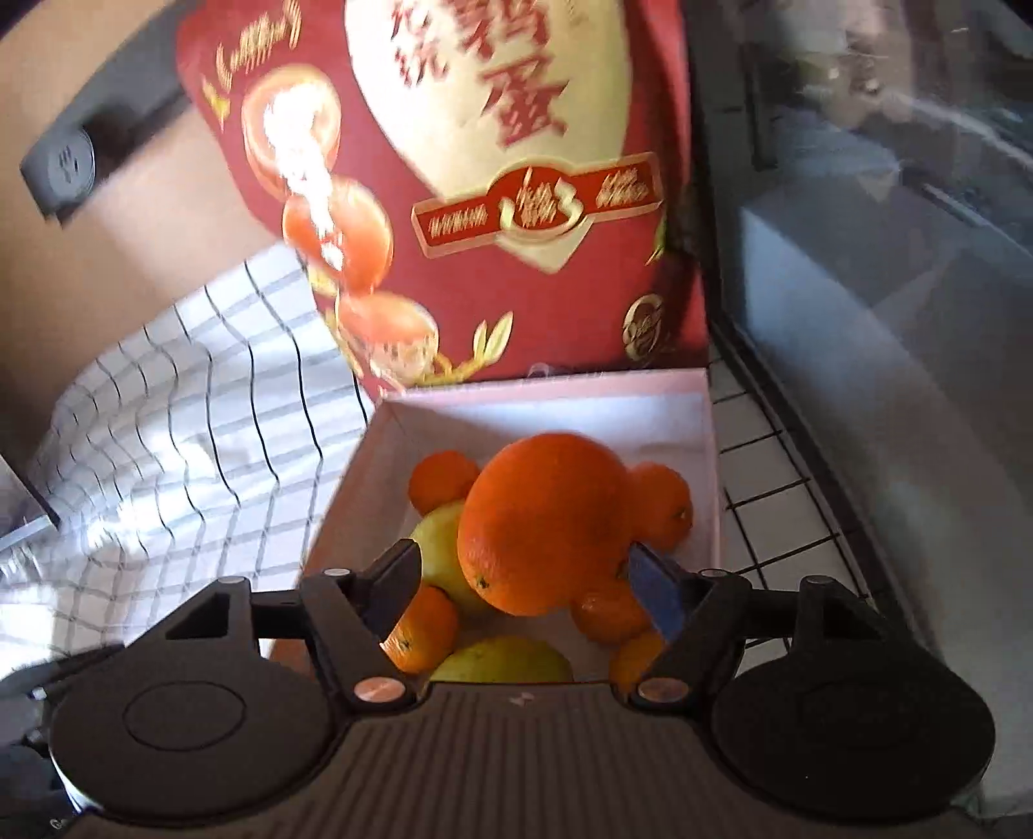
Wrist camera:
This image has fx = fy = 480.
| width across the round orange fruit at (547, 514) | 66 millimetres |
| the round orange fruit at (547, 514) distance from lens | 168 millimetres |
